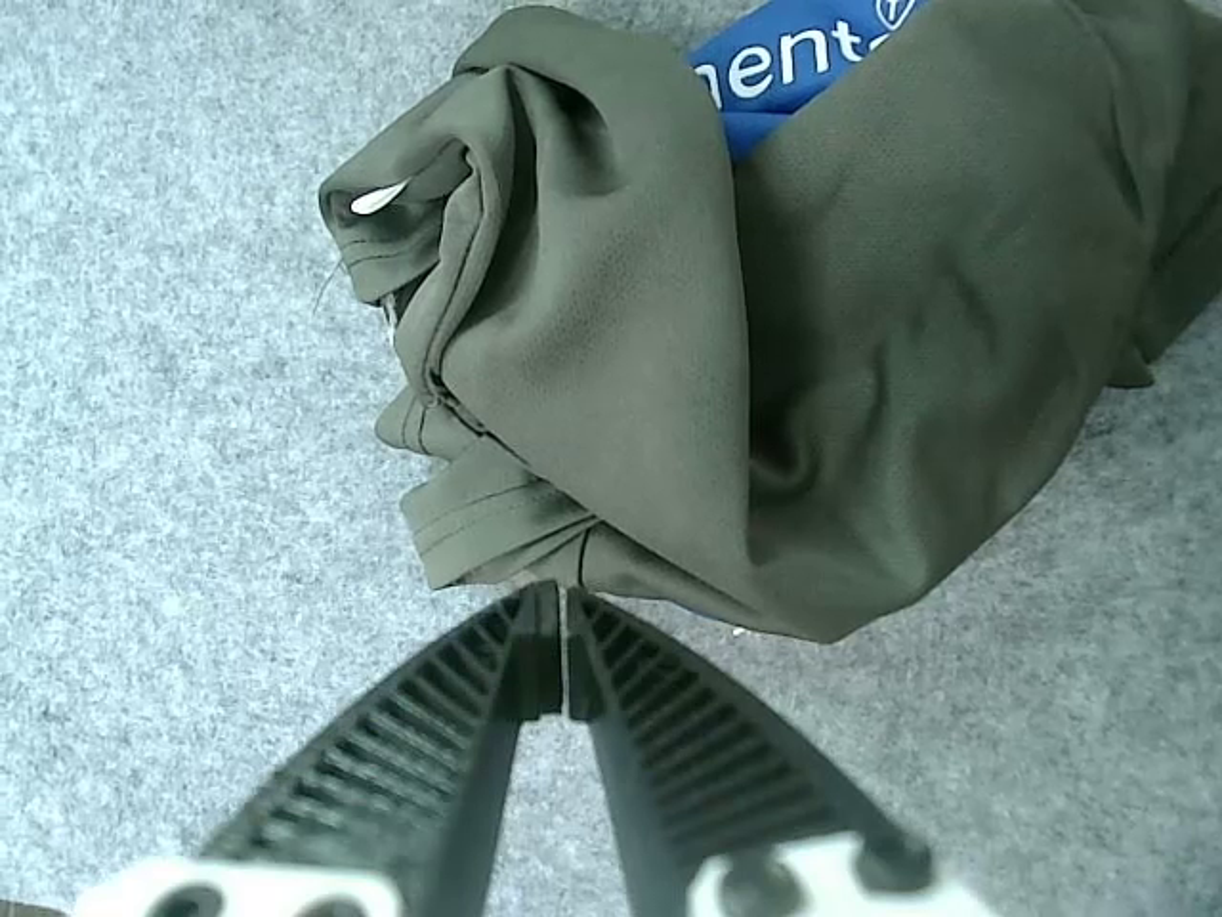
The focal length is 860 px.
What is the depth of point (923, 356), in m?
0.20
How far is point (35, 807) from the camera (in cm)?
35.4
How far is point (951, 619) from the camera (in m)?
0.25
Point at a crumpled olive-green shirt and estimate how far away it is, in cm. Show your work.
Pixel: (821, 344)
Opposite edges: (392, 321), (1192, 321)
Span in the image = 1192 − 392 = 800 px
Physical span ≈ 20.8 cm
Distance from the camera = focal length × physical span ÷ span in the image = 860 × 20.8 ÷ 800 = 22.4 cm
